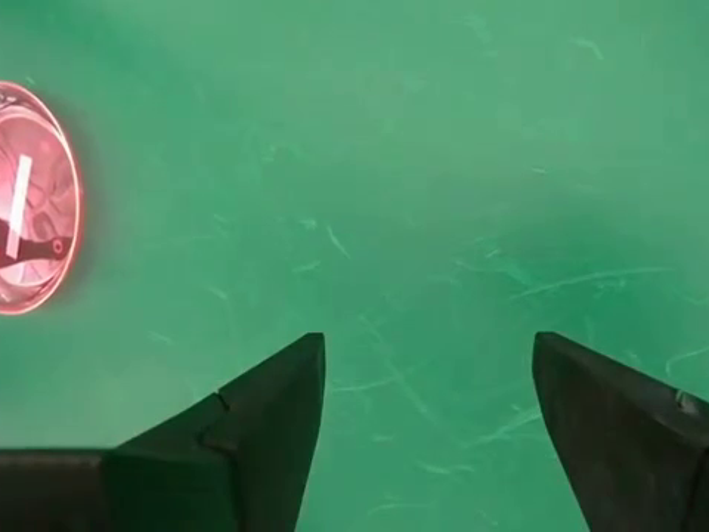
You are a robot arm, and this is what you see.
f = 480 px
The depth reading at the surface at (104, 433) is 33.4 centimeters.
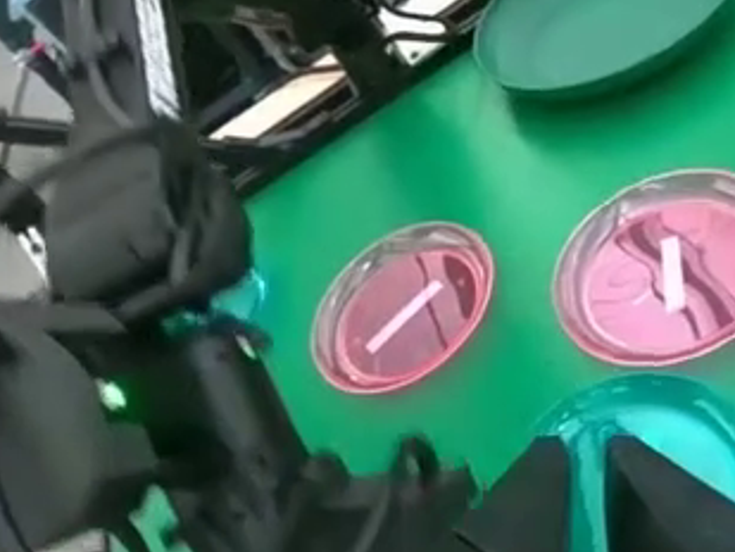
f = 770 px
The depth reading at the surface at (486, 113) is 71.0 centimeters.
